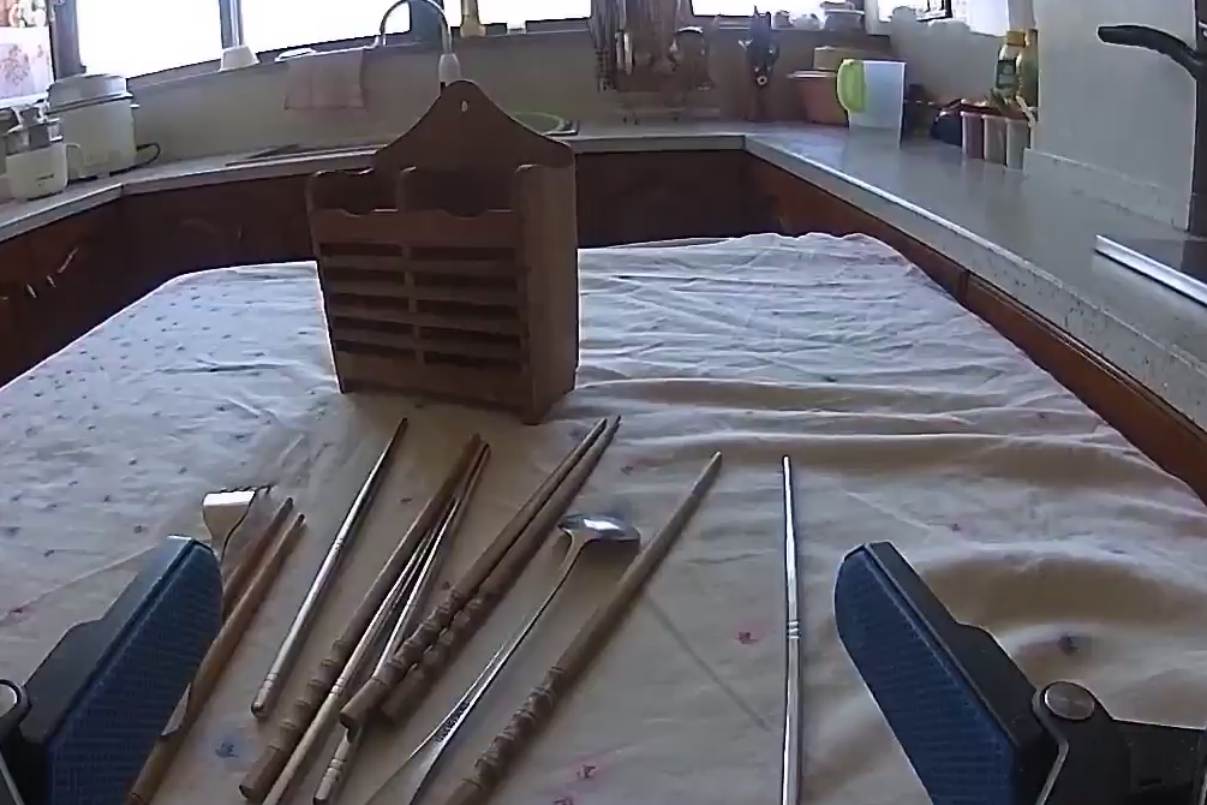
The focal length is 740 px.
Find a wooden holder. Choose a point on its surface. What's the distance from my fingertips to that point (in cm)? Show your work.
Where the fingertips would meet: pixel (529, 535), depth ~ 12.9 cm
Wooden holder: pixel (444, 250), depth ~ 39.0 cm
Forward = object depth - fingertip depth = 39.0 - 12.9 = 26.1 cm
Right of the fingertips ~ -4.3 cm
Down from the fingertips ~ -7.9 cm
Straight-line distance = sqrt(forward**2 + right**2 + down**2) = sqrt(26.1**2 + (-4.3)**2 + (-7.9)**2) = 27.6 cm
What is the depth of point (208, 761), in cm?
18.4
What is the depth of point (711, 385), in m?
0.42
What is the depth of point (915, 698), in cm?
7.6
